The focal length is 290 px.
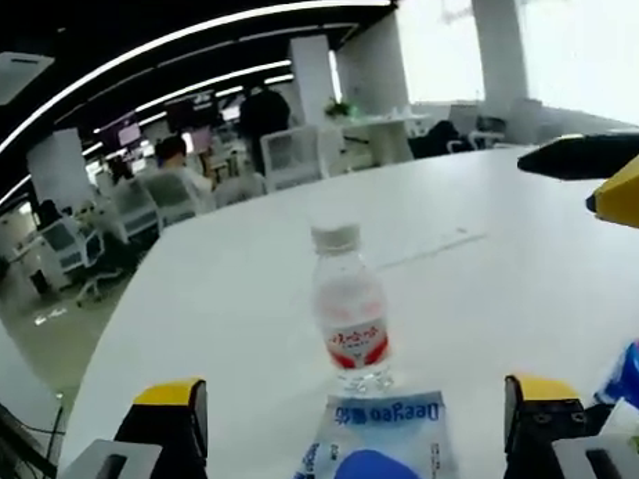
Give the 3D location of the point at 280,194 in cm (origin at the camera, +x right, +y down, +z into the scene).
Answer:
(-12.9, -14.7, 94.8)

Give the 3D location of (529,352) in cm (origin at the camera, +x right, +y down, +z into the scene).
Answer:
(21.8, 11.7, 23.4)

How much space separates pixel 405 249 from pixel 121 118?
3.40 meters

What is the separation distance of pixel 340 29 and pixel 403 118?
11.093 ft

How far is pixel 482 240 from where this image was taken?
454 millimetres

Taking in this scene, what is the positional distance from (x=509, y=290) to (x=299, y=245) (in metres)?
0.39

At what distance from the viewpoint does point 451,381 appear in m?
0.24

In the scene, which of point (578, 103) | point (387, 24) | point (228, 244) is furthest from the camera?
point (387, 24)

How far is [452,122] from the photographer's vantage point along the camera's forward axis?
2.53m

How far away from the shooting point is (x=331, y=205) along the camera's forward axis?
75.0 centimetres

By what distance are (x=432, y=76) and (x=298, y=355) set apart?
4.08 metres

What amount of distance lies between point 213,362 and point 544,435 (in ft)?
1.17

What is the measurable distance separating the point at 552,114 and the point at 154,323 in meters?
2.96

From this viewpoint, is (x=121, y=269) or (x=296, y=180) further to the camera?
(x=121, y=269)

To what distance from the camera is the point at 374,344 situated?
0.20 metres

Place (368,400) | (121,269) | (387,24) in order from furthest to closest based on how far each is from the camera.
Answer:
(387,24) → (121,269) → (368,400)

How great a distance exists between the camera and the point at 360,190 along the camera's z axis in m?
0.82

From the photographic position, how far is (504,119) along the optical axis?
2.02 m

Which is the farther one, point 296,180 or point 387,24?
point 387,24

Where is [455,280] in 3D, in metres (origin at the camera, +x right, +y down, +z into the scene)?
(0.189, 0.056, 0.376)

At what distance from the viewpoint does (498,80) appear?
7.499 feet

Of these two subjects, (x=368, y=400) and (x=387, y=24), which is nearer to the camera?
(x=368, y=400)

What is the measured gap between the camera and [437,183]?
765 mm
